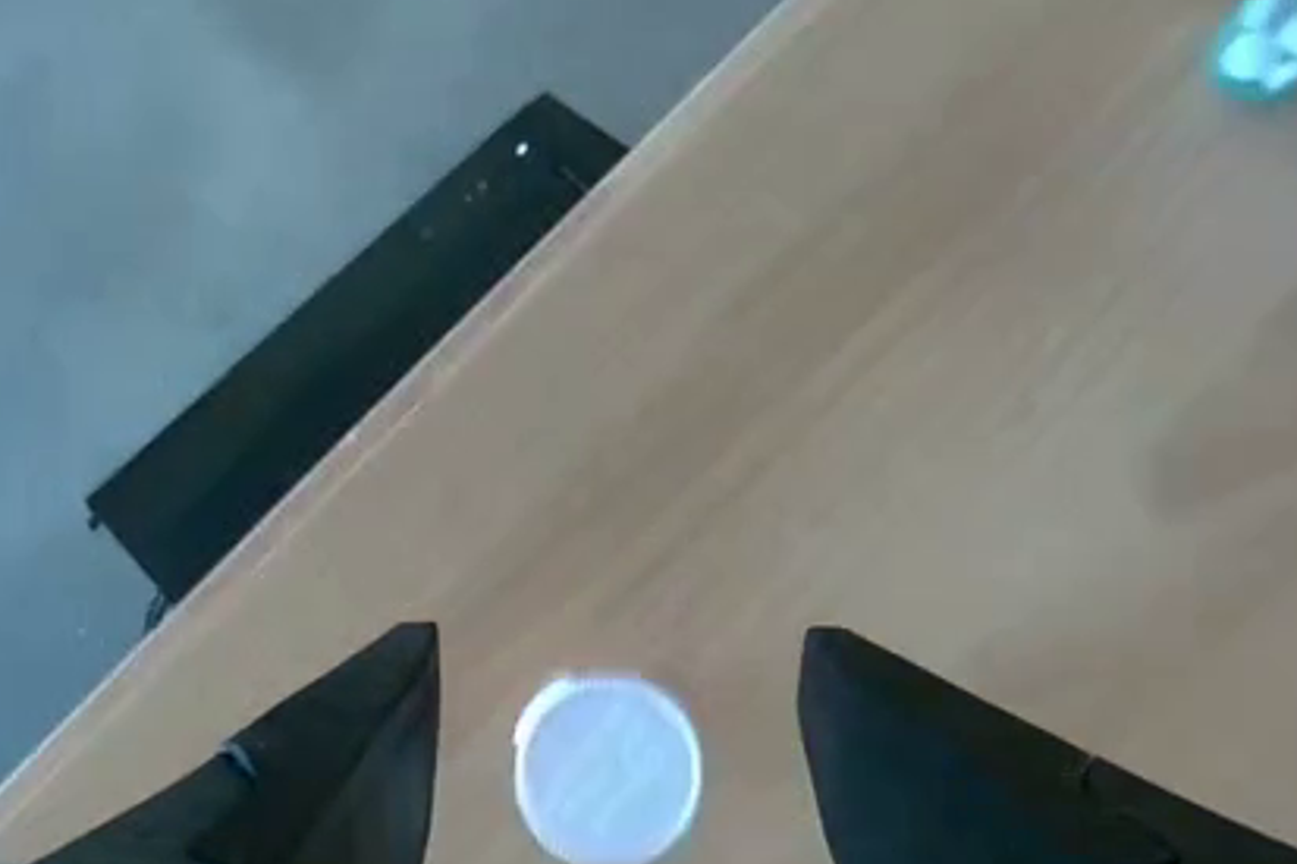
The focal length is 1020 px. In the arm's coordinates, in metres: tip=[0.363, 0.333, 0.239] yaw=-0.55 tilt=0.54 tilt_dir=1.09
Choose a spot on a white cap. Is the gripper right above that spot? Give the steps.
White cap: at (607, 743)
Spot straight below the gripper: (630, 680)
Error right in the image: about -0.004 m
Error up in the image: about -0.009 m
Image right, in the arm's axes = (cos(yaw), sin(yaw)) = (cos(-0.55), sin(-0.55)) = (0.853, -0.523)
Image up, in the arm's axes = (-sin(yaw), cos(yaw)) = (0.523, 0.853)
Move = error right * image right + error up * image up = -0.004 * (0.853, -0.523) + (-0.009) * (0.523, 0.853) = (-0.008, -0.006) m
Goal = tip + move = (0.363, 0.333) + (-0.008, -0.006) = (0.355, 0.327) m
Distance to move = sqrt((-0.008)^2 + (-0.006)^2) = 0.010 m
Lined up (within 0.02 m)? 0.010 < 0.02, so yes
